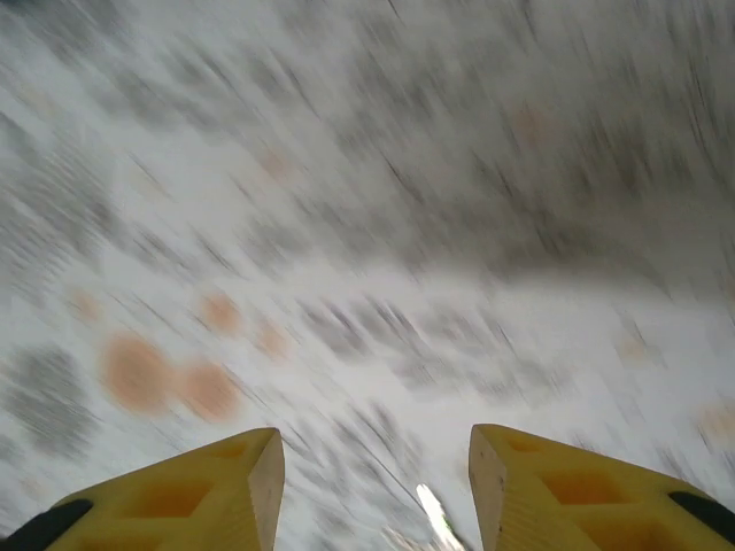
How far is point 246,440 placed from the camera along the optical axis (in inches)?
3.31

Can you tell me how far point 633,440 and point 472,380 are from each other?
6.1 centimetres

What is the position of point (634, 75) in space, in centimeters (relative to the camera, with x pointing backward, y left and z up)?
(-14.8, -8.8, 6.7)

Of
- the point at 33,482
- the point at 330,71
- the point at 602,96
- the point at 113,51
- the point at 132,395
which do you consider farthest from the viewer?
the point at 33,482

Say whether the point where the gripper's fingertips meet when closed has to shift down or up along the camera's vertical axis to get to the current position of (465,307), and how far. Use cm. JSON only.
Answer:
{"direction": "up", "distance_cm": 2.3}

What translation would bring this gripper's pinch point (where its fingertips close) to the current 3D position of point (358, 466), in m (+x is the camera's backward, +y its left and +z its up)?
(-0.098, 0.006, -0.047)

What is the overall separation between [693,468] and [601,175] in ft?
0.361

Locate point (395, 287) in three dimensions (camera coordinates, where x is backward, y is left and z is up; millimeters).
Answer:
(-178, -10, -5)

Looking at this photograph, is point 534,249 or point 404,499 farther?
point 404,499

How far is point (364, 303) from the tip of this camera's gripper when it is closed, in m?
0.092

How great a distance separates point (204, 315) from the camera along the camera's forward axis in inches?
7.93

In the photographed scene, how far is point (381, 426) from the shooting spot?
0.612 ft

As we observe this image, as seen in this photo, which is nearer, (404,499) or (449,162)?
(449,162)

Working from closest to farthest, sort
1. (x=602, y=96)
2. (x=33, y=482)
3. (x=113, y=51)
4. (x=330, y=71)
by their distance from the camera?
(x=602, y=96)
(x=330, y=71)
(x=113, y=51)
(x=33, y=482)

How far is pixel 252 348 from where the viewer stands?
19.7 centimetres

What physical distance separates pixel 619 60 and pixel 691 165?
4.3 centimetres

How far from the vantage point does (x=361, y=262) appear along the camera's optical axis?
180 mm

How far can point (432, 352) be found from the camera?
177 mm

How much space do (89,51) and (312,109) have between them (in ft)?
0.367

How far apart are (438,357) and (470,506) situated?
0.064 m

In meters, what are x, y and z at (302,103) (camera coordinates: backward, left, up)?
(-0.178, 0.027, 0.068)

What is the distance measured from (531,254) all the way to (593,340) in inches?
1.51

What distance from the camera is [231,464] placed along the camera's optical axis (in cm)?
7.4

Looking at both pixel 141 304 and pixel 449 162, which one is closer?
pixel 449 162

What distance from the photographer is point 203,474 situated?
0.236 feet

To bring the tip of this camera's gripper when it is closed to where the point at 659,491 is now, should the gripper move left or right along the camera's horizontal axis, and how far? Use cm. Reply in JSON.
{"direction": "right", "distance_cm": 4.0}

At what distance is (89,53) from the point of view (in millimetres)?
199
